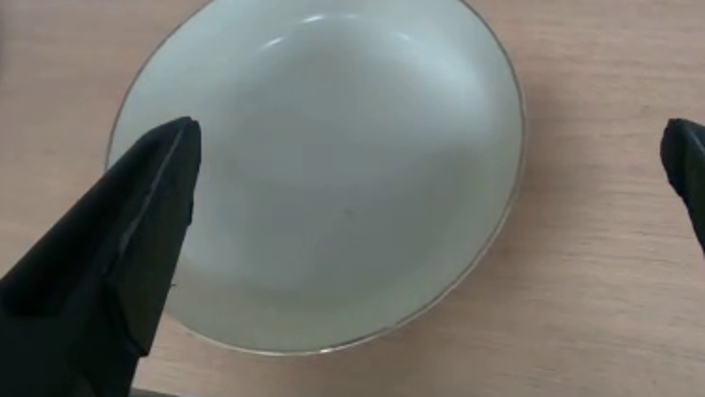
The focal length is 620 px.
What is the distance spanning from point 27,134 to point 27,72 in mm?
36

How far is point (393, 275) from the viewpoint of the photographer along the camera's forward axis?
22.0 centimetres

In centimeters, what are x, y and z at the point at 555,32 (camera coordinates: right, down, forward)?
(8.6, -7.0, 25.1)

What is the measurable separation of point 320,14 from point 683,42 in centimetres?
15.2

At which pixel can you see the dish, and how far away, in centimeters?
(328,160), 24.8 centimeters

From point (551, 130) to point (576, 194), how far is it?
0.091ft

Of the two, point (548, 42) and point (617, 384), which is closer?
point (617, 384)

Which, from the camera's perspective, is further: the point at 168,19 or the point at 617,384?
the point at 168,19

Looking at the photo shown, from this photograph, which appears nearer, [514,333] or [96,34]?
[514,333]

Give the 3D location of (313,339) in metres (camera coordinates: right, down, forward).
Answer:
(-0.012, 0.045, 0.202)

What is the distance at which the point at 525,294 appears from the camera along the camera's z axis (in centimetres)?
21.1

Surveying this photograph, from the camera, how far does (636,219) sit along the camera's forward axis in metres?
0.214

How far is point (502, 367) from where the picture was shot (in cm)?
20.4

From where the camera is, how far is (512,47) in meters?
0.253

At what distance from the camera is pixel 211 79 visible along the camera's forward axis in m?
0.264

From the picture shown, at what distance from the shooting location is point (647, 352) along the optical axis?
19.6 centimetres

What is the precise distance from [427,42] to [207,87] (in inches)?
3.75

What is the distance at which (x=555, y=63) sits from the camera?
0.246 m
